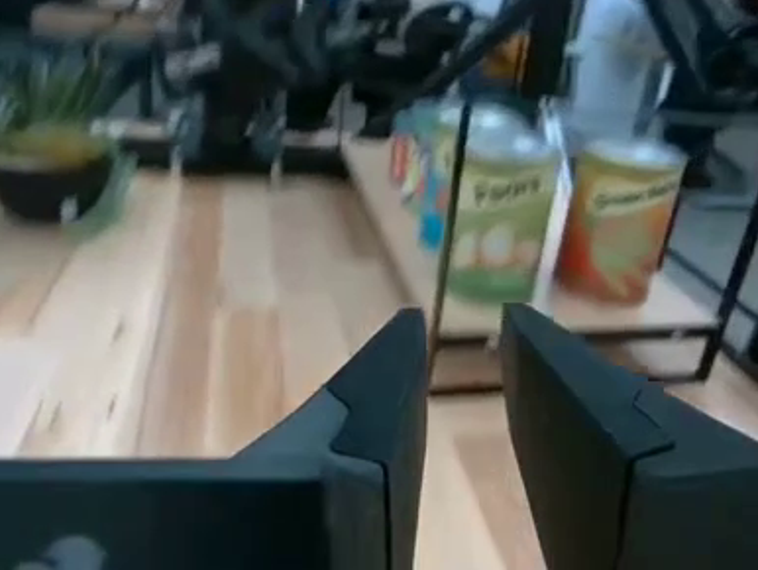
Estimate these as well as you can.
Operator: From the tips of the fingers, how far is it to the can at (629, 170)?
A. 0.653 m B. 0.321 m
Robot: B.
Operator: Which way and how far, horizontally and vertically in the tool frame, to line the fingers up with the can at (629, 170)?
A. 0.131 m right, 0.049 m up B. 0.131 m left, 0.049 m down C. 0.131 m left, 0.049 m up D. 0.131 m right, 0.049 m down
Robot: D.
